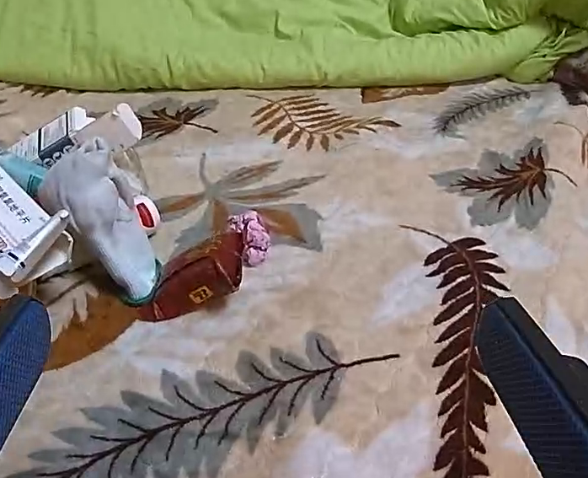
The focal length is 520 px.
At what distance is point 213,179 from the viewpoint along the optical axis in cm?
44.3

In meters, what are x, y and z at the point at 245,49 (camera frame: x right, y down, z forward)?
(-0.061, -0.239, 0.622)

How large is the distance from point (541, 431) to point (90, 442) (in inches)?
8.16

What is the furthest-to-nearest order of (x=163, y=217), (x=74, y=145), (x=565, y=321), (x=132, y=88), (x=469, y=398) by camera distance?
(x=132, y=88), (x=163, y=217), (x=74, y=145), (x=565, y=321), (x=469, y=398)

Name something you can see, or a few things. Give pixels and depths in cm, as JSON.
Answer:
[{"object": "leaf-patterned blanket", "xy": [359, 241], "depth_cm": 37.6}]

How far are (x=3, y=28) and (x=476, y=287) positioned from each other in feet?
2.084

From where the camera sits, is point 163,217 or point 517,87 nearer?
point 163,217

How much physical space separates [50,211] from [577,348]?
1.088ft

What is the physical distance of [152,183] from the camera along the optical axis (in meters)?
0.433

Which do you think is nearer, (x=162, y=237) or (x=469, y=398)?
(x=469, y=398)

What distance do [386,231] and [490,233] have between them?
83 mm

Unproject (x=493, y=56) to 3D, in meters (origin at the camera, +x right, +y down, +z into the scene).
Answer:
(0.285, -0.246, 0.660)

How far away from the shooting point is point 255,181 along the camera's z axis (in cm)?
44.4

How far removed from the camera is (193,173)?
0.446 meters

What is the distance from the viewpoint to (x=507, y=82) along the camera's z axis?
0.691m

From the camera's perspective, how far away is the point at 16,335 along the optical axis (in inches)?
3.68

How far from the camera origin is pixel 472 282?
0.334m

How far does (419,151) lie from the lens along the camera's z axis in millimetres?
499
